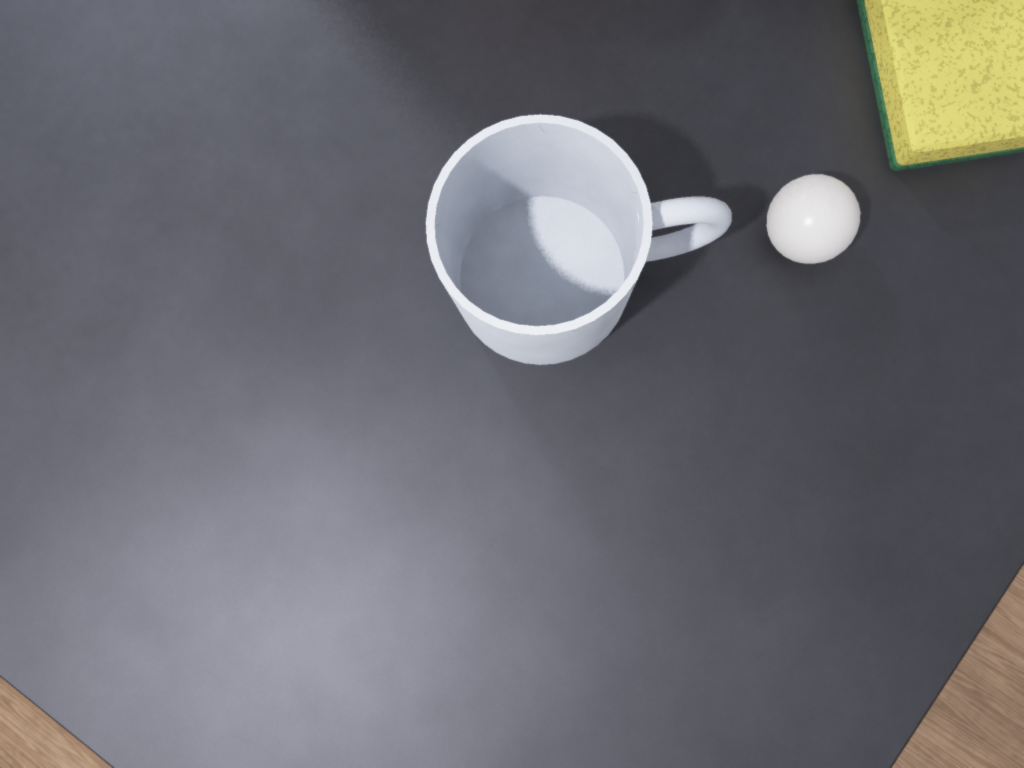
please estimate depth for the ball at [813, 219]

322 millimetres

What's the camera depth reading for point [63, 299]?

374 millimetres

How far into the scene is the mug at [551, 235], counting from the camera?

360 millimetres

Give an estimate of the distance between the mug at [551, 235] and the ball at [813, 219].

113 millimetres

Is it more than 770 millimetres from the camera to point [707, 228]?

no

